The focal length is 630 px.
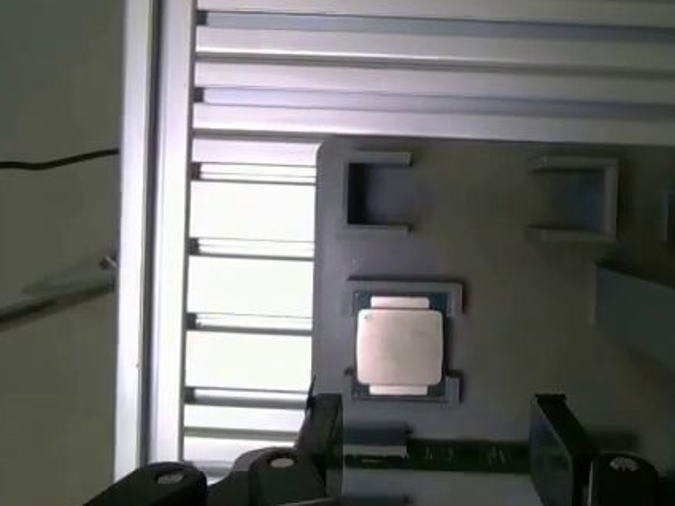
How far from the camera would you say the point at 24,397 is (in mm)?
1241

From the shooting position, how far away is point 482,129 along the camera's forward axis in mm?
317

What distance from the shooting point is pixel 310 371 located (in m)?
0.332

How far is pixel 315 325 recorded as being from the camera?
1.074ft

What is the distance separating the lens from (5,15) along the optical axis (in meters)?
1.206

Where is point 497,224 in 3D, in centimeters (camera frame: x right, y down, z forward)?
(8.2, -1.5, 31.4)

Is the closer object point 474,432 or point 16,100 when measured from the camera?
point 474,432

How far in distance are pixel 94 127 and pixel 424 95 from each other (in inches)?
40.45

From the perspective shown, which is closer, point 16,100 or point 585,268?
point 585,268

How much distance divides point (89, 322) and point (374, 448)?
1030 millimetres

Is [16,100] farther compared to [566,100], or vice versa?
[16,100]

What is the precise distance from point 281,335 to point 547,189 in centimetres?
15.7

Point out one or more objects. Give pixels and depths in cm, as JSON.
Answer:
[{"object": "cpu", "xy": [401, 348], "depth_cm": 30.9}]

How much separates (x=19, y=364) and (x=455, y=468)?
3.757 ft

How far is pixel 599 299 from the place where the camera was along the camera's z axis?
0.307 metres

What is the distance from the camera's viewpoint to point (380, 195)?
0.319 metres

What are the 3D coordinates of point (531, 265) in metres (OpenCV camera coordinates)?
(0.099, 0.006, 0.314)

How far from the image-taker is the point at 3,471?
49.59 inches
